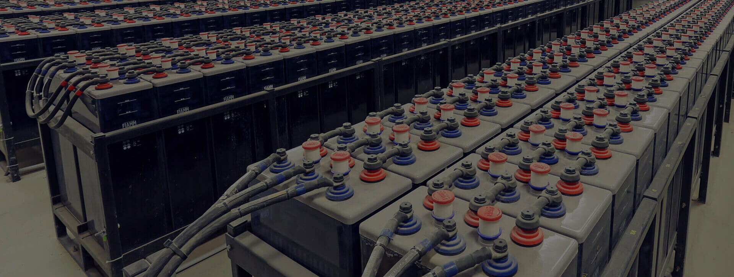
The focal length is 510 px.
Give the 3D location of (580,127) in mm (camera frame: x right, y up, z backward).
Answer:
(776, 39, -1866)

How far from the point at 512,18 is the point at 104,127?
4693 mm

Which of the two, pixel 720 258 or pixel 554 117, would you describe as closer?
pixel 554 117

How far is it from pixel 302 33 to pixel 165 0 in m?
4.13

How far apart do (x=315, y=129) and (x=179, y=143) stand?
3.57ft

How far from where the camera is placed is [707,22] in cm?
455

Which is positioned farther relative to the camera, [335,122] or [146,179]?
[335,122]

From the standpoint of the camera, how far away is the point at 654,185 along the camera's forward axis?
2.03m

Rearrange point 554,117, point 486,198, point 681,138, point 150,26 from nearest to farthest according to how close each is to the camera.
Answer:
point 486,198, point 554,117, point 681,138, point 150,26

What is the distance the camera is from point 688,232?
11.5ft

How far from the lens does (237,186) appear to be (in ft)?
4.90

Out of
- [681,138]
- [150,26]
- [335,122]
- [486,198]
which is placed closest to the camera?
[486,198]

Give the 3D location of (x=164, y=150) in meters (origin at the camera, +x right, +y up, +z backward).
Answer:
(-1.13, -0.07, -2.86)

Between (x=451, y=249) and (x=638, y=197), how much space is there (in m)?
1.11

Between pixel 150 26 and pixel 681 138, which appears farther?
pixel 150 26

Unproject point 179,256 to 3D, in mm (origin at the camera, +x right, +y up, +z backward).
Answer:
(-485, -305, -1331)

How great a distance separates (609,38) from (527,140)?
243cm

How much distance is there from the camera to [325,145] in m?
1.82

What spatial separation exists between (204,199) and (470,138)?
194cm

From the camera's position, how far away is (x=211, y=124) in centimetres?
307

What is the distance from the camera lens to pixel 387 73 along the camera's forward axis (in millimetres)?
4281

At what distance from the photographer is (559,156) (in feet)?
5.49

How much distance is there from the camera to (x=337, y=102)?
3.89 meters
